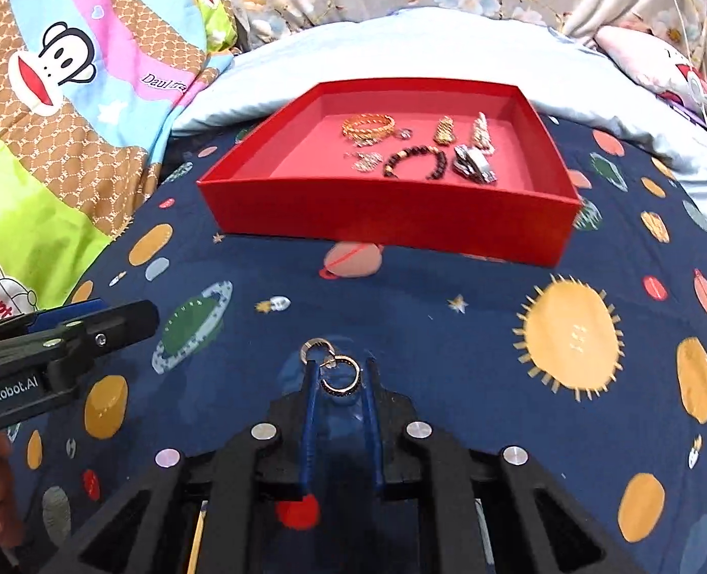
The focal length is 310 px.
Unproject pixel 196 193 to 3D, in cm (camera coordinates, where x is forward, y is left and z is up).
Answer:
(30.0, 16.8, 10.2)

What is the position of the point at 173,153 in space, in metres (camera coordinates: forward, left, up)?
(0.427, 0.294, 0.223)

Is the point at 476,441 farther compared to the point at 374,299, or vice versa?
the point at 374,299

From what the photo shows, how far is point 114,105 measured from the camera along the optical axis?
37.3 cm

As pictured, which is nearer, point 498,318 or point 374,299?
point 498,318

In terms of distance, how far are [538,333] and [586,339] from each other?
31 millimetres

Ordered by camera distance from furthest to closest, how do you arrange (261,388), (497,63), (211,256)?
(497,63) → (211,256) → (261,388)

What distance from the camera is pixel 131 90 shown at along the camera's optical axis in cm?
39.7

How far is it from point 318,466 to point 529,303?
5.39 inches

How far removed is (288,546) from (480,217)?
0.185m

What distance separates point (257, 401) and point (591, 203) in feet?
0.923

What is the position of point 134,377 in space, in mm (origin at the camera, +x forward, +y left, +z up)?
(163, 142, -58)

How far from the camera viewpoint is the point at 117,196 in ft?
1.160

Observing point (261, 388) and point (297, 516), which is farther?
point (261, 388)

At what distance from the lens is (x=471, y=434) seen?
0.399 feet

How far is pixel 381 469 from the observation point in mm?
68

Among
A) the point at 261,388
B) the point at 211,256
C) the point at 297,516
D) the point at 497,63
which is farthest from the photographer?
the point at 497,63

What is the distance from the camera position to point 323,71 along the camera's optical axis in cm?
41.3

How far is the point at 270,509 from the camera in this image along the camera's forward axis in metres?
0.111

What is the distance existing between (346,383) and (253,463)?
3.31 inches

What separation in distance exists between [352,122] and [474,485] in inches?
14.12

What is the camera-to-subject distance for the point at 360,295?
0.179 m

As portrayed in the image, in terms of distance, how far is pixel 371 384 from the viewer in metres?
0.104
